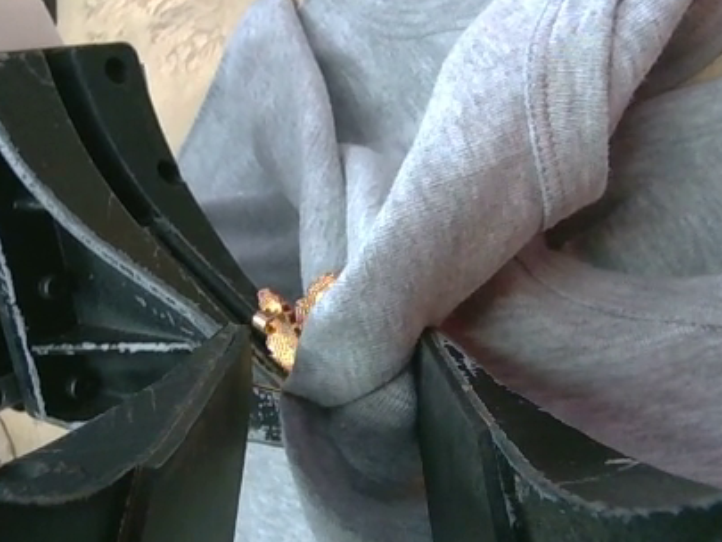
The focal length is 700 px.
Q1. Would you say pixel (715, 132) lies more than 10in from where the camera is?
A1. no

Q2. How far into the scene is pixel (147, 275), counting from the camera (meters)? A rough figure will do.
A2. about 0.17m

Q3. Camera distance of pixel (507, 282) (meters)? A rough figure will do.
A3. about 0.16m

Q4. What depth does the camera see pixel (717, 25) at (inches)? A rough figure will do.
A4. about 6in

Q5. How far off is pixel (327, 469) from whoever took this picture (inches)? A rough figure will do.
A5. about 6in

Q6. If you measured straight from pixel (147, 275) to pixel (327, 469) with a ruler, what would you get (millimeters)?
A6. about 62mm

